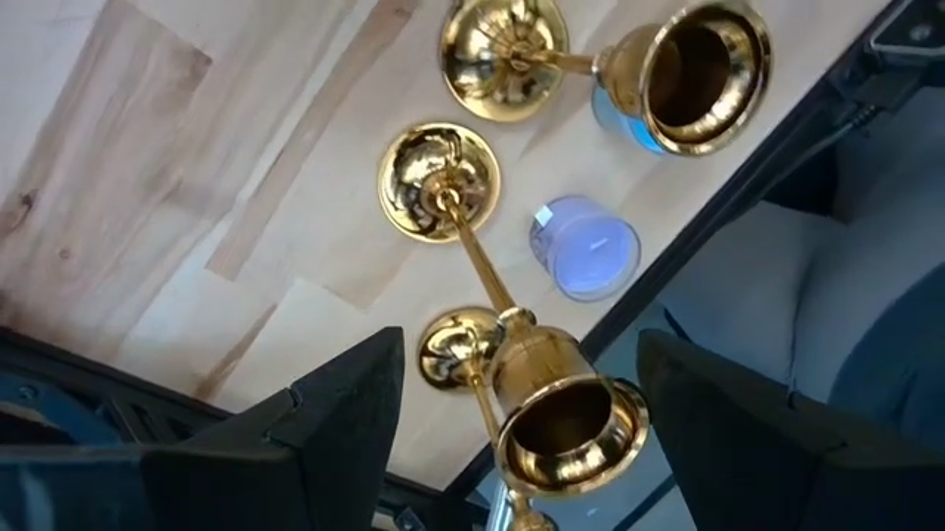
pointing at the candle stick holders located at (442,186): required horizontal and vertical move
2.9 centimeters left and 0.9 centimeters up
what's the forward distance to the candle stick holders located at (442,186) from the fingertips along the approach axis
about 16.1 centimeters
